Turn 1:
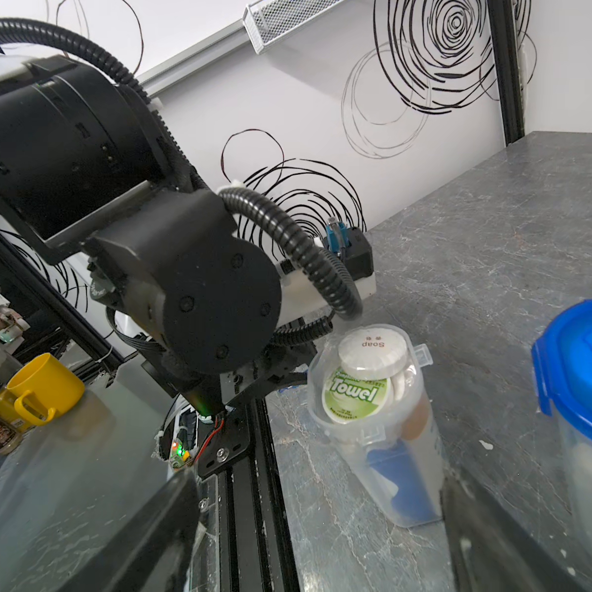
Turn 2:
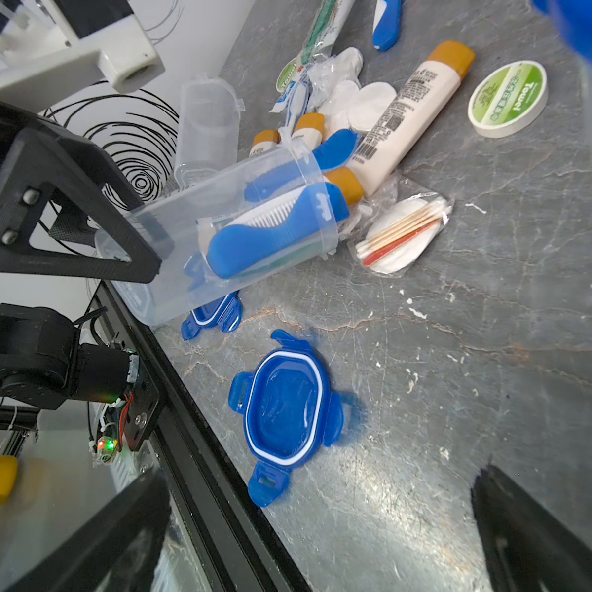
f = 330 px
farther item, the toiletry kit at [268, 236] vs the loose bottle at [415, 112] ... the loose bottle
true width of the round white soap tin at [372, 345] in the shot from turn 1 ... 0.046 m
